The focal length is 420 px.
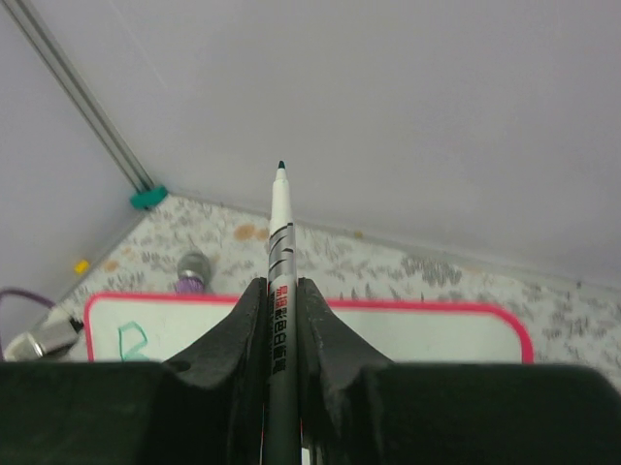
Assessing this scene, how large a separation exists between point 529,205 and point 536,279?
0.336ft

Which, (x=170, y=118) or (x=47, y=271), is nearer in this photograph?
(x=170, y=118)

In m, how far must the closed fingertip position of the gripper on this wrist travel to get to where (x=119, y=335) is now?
0.261

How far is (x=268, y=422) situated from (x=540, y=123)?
39.0 cm

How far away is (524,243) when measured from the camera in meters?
0.508

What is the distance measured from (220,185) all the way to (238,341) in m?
0.687

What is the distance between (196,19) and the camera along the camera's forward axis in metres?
0.484

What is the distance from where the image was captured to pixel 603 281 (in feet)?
1.602

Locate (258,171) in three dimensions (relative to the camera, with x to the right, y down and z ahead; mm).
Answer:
(-82, -95, 655)

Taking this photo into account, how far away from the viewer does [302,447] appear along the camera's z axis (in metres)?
0.099

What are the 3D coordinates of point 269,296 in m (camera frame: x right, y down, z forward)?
(-0.013, 0.020, 0.128)

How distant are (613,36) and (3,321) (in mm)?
913

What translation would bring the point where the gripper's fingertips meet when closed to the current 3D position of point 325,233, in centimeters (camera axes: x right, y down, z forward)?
(3.2, -1.8, 50.7)

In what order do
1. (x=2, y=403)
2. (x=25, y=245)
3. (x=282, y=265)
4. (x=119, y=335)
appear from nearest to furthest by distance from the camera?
1. (x=2, y=403)
2. (x=282, y=265)
3. (x=119, y=335)
4. (x=25, y=245)

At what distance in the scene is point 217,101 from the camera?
57.5cm

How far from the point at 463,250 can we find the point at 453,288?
0.060m

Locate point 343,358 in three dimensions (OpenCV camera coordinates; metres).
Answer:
(0.006, 0.024, 0.080)

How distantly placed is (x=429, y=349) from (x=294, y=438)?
0.186 metres

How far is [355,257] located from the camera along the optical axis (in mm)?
606

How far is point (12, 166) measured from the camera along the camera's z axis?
26.35 inches

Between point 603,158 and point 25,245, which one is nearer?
point 603,158

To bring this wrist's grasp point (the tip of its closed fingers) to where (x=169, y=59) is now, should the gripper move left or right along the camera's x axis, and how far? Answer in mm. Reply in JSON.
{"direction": "left", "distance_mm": 182}

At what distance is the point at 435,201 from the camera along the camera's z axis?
1.720 feet

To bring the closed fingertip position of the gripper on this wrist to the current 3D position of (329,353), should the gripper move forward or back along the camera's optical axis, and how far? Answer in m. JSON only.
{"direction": "back", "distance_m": 0.066}

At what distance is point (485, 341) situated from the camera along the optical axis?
247mm

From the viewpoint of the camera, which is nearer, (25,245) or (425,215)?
(425,215)

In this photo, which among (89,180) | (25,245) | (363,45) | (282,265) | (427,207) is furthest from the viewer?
(89,180)
